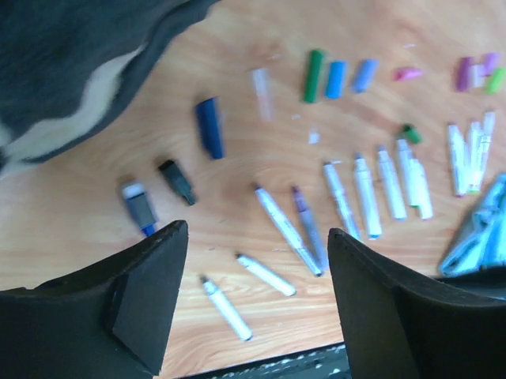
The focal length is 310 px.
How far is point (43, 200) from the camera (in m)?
0.17
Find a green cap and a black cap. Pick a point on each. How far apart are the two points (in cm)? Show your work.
Green cap: pixel (314, 75), depth ~ 25.0 cm
Black cap: pixel (176, 180), depth ~ 20.3 cm
Offset across the image ~ 13.2 cm
Depth offset = 25.0 - 20.3 = 4.7 cm
Total distance = sqrt(offset across the image**2 + depth offset**2) = sqrt(13.2**2 + 4.7**2) = 14.0 cm
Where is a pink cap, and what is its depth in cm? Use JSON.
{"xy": [408, 73], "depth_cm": 32.3}
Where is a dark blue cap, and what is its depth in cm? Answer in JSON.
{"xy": [209, 126], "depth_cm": 21.0}
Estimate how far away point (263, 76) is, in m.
0.23
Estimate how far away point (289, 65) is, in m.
0.24
